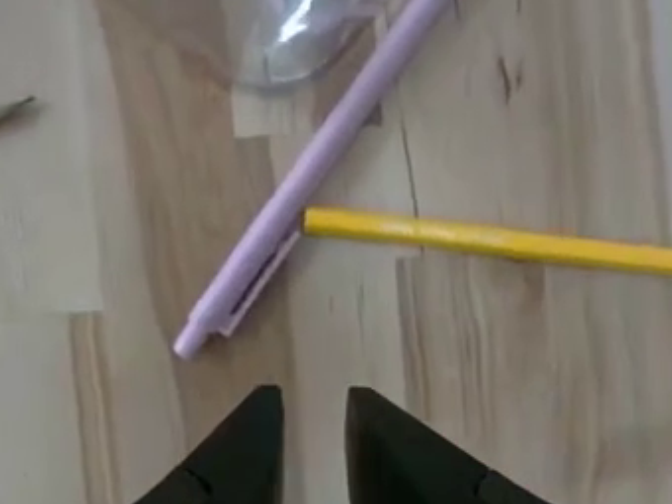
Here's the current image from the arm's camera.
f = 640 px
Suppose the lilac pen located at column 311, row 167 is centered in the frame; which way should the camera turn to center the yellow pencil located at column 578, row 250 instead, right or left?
right
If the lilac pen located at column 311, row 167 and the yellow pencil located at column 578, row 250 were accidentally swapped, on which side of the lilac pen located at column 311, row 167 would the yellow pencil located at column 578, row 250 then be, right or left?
left
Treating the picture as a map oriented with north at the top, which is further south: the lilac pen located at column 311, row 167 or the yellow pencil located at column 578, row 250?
the yellow pencil
